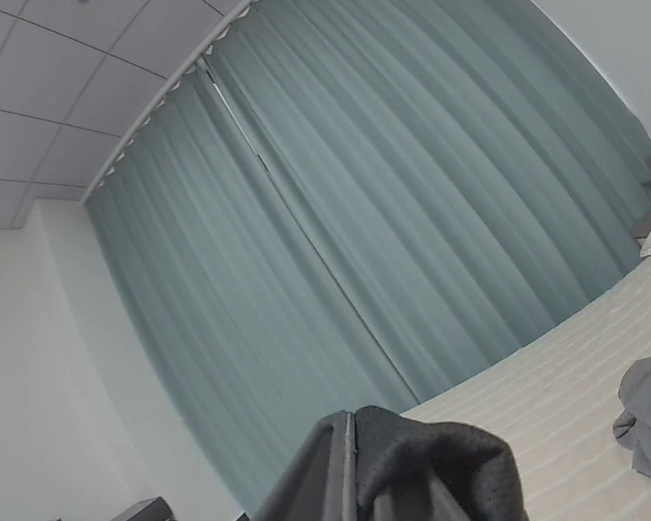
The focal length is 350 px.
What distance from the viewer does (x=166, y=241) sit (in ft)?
7.668

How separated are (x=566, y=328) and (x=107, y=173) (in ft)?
10.481

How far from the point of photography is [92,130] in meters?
2.170

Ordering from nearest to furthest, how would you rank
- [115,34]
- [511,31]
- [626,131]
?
[626,131] → [511,31] → [115,34]

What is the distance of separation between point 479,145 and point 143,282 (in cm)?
237.4

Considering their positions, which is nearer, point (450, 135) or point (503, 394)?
point (503, 394)

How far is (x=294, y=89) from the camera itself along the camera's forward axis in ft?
6.116

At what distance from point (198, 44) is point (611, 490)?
110.45 inches

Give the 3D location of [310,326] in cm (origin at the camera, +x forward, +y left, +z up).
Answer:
(192.4, 8.3, -35.9)

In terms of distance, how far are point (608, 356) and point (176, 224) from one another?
2.379 m

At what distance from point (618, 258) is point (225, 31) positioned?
2.637 metres

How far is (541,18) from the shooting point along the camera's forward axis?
4.319ft

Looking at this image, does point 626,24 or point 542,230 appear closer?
point 626,24

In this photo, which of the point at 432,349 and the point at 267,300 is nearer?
the point at 432,349

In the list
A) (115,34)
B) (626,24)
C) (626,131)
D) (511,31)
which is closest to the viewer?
(626,24)

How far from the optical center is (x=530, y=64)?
137.6 cm

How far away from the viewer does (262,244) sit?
2.010 meters

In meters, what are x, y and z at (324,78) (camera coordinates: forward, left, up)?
(1.788, 0.016, 0.994)

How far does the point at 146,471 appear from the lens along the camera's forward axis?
1982mm

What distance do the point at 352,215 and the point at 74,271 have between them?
7.020 ft

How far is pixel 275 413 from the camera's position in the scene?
207.9 centimetres

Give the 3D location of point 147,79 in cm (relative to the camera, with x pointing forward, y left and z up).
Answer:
(209.1, 123.1, 121.2)

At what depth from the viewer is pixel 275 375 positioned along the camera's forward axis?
205.2 cm
